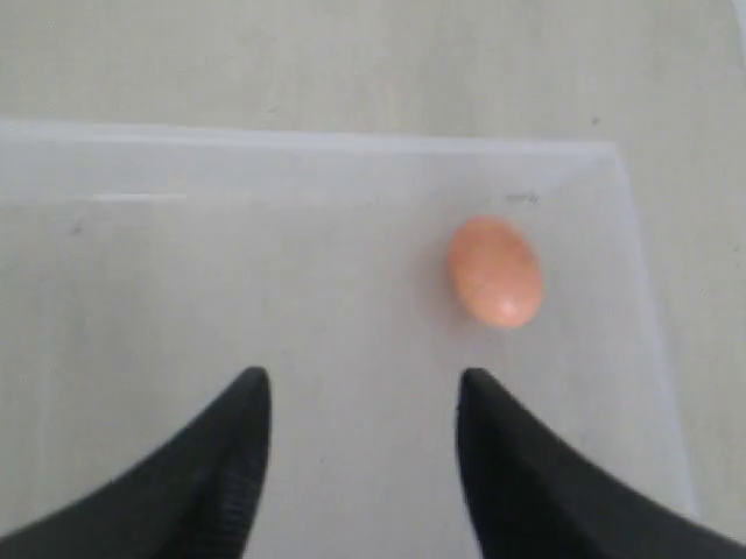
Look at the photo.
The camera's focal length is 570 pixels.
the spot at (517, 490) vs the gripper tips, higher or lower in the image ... lower
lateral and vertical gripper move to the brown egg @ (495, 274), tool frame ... right by 6.2 cm, down by 3.3 cm
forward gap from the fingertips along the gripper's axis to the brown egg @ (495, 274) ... 15.3 cm
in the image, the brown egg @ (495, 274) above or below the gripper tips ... above
